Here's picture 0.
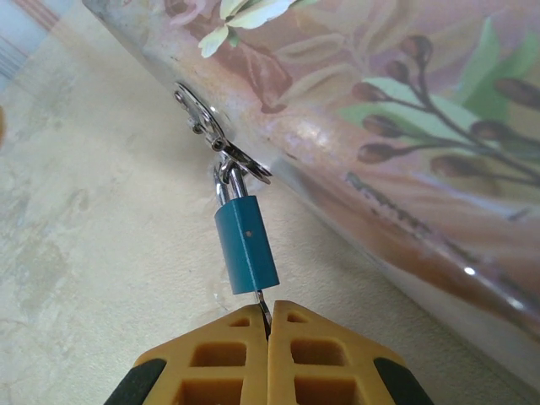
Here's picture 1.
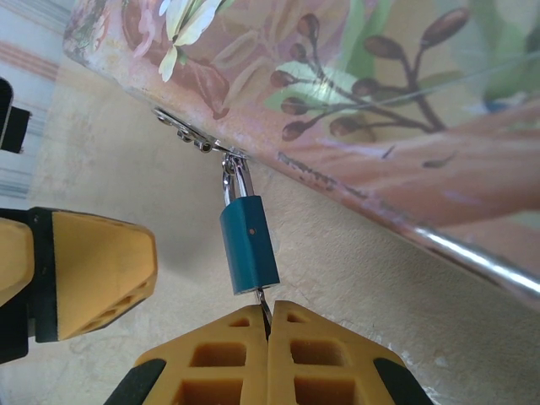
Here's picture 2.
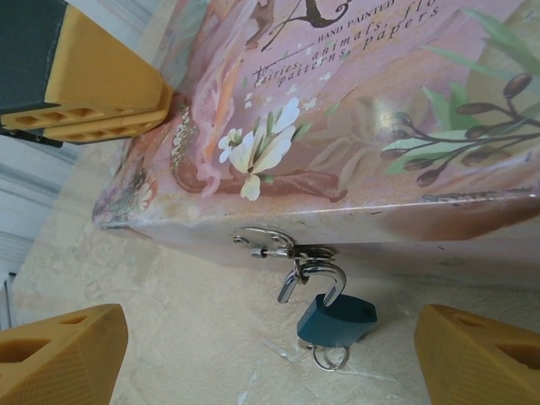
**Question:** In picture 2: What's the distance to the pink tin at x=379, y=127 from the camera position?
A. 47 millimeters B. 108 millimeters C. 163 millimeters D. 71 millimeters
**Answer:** D

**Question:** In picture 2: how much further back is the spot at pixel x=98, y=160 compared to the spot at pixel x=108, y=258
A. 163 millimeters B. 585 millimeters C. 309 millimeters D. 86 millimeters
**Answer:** A

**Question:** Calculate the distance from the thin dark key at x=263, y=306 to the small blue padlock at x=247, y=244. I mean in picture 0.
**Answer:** 18 millimeters.

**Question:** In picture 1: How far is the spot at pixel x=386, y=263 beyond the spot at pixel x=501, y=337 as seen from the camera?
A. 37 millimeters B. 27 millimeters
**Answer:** B

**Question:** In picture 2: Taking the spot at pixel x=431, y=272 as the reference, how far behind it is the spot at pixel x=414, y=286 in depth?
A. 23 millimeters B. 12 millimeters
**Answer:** A

